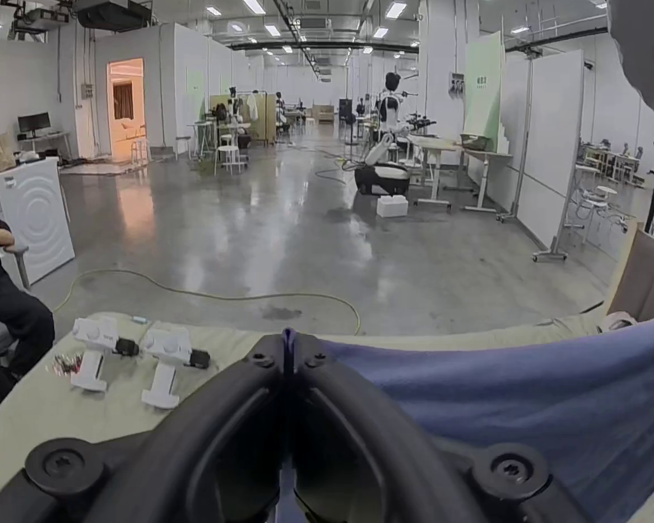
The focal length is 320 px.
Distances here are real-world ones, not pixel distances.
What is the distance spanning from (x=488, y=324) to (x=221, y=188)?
11.837 ft

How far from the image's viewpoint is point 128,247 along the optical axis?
2.384m

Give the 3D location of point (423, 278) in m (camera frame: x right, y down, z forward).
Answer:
(0.701, 0.136, 2.266)

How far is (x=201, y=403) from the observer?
7.2 cm

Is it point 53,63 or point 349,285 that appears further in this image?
point 53,63

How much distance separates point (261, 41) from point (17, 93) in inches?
216.81

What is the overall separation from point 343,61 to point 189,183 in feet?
14.213

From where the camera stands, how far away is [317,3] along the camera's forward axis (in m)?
5.880

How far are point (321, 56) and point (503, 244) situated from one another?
5544 mm

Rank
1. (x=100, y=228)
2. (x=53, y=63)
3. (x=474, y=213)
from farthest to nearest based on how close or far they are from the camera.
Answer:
(x=53, y=63), (x=474, y=213), (x=100, y=228)

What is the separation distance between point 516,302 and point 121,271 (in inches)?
110.03

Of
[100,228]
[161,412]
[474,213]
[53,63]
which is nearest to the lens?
[161,412]

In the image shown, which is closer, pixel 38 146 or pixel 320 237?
pixel 320 237

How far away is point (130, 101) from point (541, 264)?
305.48 inches

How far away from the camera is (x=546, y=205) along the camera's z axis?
8.394 feet

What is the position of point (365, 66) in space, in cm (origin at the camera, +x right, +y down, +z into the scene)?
(92.9, -408.6, 590.0)

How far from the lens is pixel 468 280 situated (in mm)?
2235

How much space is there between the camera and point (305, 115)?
6309 mm

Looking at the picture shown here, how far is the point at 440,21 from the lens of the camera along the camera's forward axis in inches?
172.17

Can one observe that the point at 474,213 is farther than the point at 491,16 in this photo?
No

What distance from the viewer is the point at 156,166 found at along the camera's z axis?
5122mm

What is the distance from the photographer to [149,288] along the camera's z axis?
6.262 ft

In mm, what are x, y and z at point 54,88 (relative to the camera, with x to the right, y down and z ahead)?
(-5760, -3416, 4307)
